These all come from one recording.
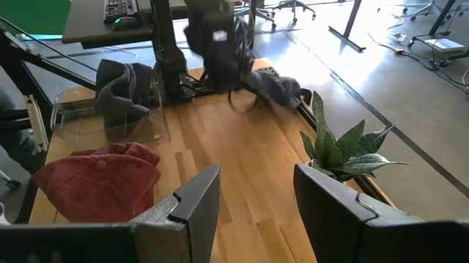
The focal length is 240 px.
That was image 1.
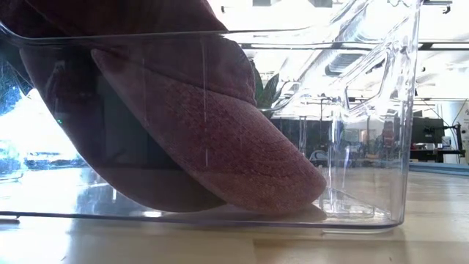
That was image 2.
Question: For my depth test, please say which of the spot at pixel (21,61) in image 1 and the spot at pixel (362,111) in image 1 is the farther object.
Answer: The spot at pixel (362,111) in image 1

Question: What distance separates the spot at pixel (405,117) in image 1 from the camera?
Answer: 2.07 meters

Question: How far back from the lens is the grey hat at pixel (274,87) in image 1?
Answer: 0.72 meters

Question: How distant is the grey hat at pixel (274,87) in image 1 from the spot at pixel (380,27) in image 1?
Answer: 3.58 meters

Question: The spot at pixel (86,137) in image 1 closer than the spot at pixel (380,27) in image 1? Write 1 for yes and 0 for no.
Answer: 1

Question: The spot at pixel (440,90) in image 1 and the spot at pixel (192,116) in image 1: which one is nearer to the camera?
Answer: The spot at pixel (192,116) in image 1

